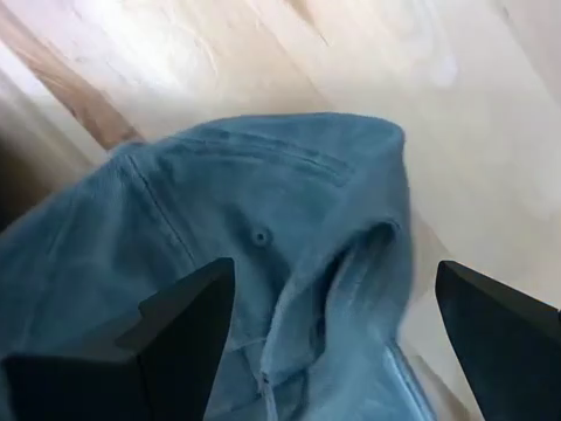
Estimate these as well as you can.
Can you see a light denim hat? Return JSON.

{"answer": true}

